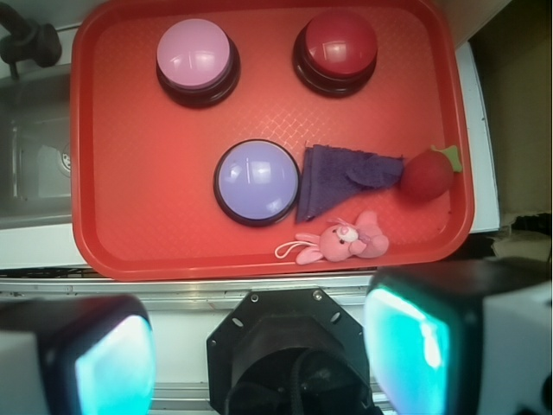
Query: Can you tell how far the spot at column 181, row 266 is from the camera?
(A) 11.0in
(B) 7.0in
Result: A
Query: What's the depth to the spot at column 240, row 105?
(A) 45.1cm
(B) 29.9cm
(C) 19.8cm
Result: B
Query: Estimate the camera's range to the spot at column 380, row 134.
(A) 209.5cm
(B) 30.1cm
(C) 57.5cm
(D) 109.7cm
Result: B
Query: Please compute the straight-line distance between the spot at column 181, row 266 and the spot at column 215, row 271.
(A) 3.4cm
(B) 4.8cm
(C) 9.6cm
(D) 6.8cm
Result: A
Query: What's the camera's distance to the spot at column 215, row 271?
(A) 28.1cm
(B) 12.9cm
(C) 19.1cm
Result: A
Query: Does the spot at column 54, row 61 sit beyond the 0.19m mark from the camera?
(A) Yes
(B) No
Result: A
